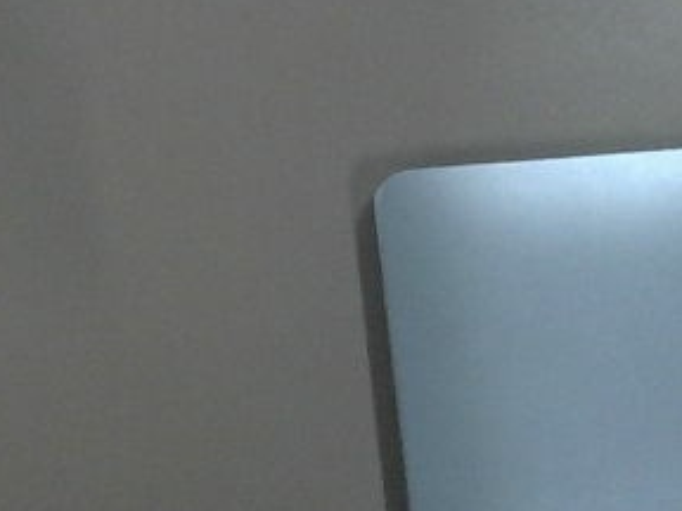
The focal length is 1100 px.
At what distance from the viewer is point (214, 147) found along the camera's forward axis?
36.6 cm

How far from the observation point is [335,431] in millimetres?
356

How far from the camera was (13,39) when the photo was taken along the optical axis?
1.204 feet

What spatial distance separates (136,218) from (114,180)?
0.015 metres

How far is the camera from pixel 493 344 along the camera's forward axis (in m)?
0.355

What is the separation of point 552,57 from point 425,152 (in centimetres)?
5.6

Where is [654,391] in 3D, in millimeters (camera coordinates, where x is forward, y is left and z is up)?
(355, -101, -44)

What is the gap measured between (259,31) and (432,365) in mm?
126

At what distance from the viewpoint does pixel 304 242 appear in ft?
1.192

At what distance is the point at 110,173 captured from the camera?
363mm

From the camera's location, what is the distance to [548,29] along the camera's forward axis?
14.89 inches

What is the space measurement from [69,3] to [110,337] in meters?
0.114

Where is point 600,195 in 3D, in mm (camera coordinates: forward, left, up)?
(363, -86, 20)

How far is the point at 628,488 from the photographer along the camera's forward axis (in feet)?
1.149

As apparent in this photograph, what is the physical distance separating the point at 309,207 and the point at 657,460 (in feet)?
0.452

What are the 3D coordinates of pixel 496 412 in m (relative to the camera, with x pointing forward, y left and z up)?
(0.352, -0.049, -0.050)

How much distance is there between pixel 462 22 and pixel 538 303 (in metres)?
0.101

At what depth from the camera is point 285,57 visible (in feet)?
1.219
